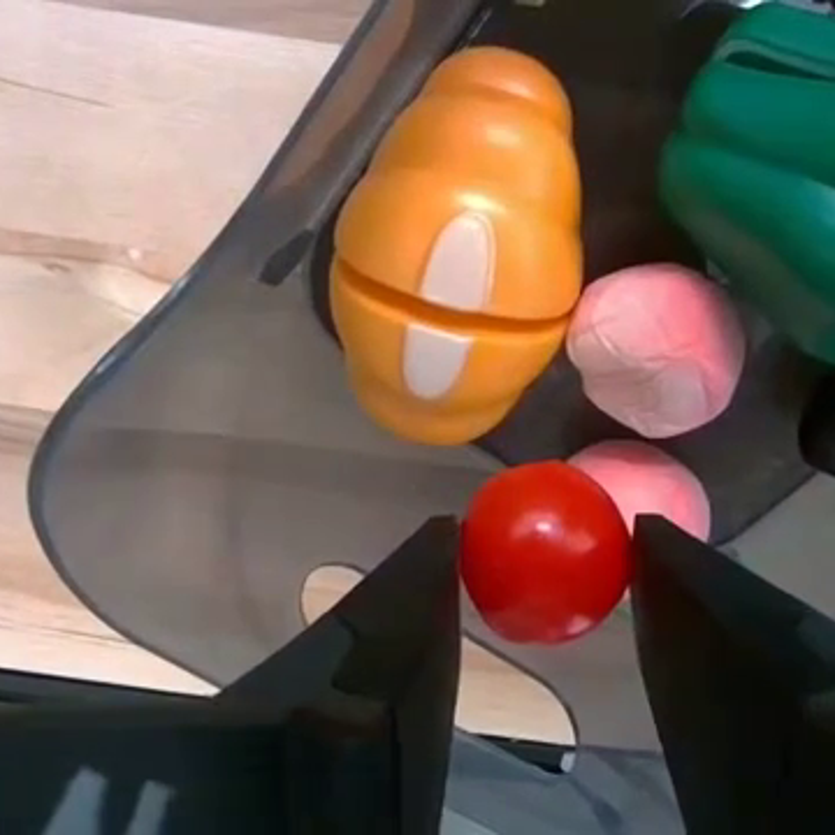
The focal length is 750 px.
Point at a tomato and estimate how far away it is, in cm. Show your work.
Position in the image: (543, 548)
Opposite edges: (545, 462), (545, 641)
Apparent span = 641 − 462 = 179 px
Actual span ≈ 2.4 cm
Distance from the camera = focal length × actual span ÷ apparent span = 750 × 2.4 ÷ 179 = 10.1 cm
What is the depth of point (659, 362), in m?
0.130
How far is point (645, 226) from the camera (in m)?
0.150
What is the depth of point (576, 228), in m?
0.128
